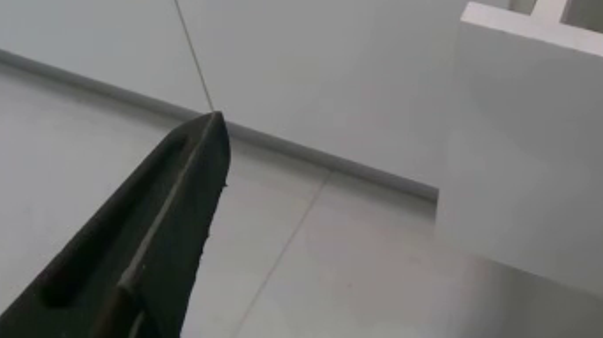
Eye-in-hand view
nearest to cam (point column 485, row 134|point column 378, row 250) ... point column 485, row 134
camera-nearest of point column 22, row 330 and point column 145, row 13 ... point column 22, row 330
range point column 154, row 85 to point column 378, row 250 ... 40.9 centimetres
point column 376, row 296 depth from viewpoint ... 79.4 centimetres
